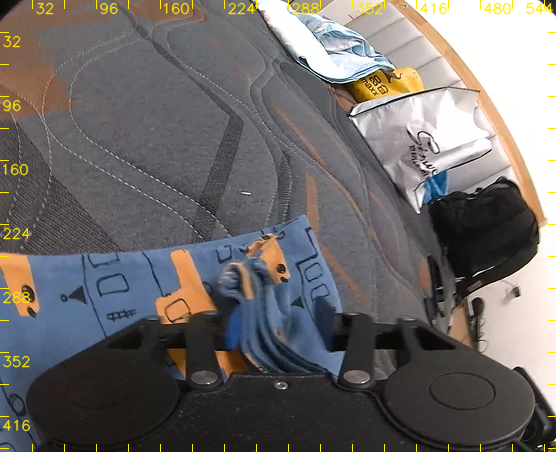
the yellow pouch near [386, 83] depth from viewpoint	690 millimeters
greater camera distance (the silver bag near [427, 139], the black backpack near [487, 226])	the black backpack
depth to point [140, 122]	175 millimeters
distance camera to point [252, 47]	401 millimeters
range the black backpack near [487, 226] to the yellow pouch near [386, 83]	580 millimeters
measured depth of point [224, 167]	225 millimeters
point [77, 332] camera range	93 millimeters
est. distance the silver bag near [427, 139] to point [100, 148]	638 millimeters
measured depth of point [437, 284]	569 millimeters
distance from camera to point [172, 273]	143 millimeters
